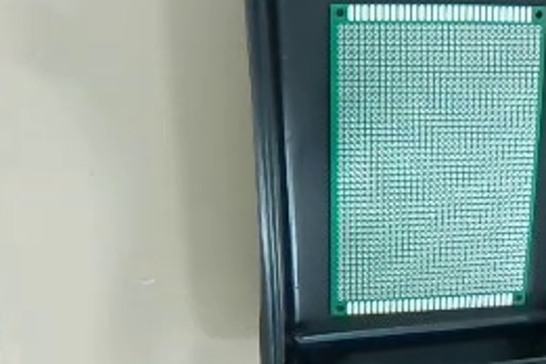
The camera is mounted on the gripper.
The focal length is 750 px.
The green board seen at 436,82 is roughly 8 centimeters across.
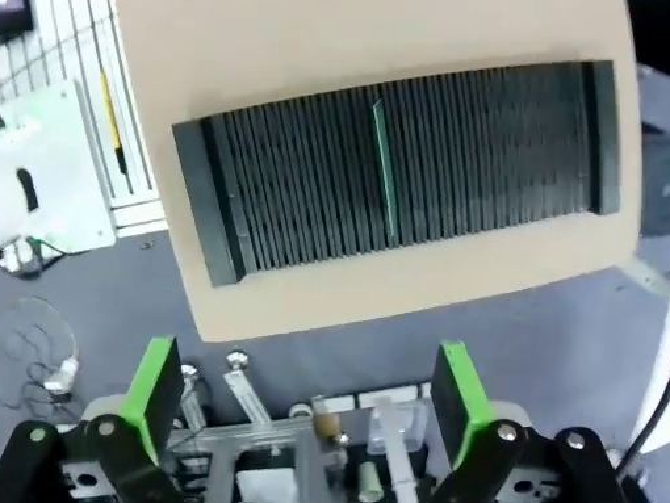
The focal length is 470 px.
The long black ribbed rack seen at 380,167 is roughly 18 centimeters across.
